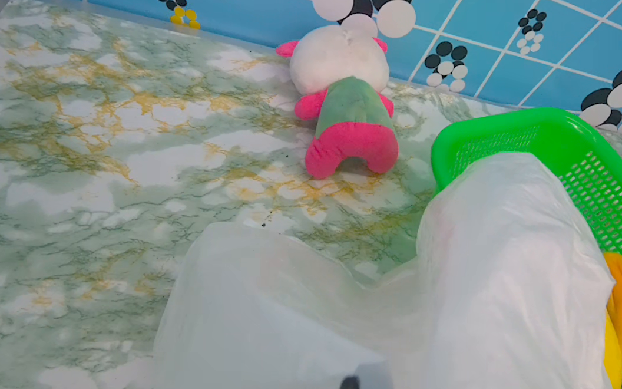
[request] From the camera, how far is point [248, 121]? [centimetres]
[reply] Somewhere near 47.7 cm.
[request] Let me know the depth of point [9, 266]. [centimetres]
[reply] Point [9, 266] sits about 35.3 cm away.
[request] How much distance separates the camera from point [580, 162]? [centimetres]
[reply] Roughly 46.7 cm from the viewpoint.
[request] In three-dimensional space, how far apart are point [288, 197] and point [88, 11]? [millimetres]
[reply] My estimate is 340 mm.
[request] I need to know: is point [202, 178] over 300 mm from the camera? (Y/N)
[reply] Y
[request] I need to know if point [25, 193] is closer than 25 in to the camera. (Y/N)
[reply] Y
